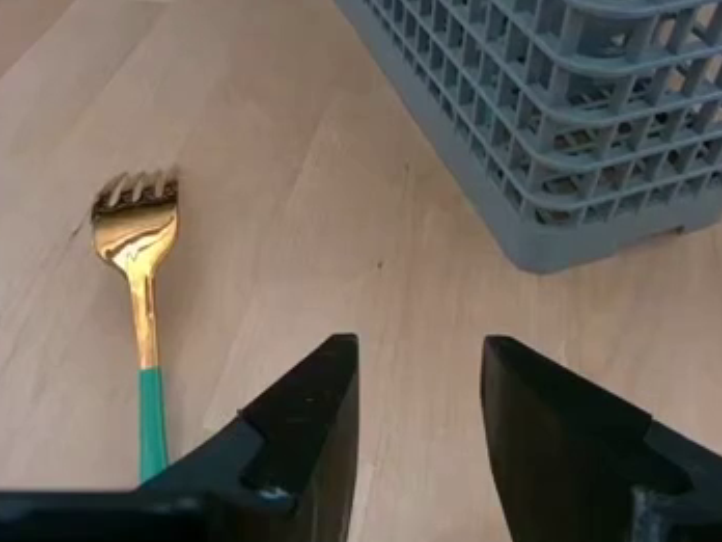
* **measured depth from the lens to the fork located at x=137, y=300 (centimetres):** 18.9
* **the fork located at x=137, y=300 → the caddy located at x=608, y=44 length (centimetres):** 14.0
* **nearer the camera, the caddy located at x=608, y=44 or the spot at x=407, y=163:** caddy located at x=608, y=44
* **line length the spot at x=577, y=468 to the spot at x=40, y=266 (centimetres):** 19.2
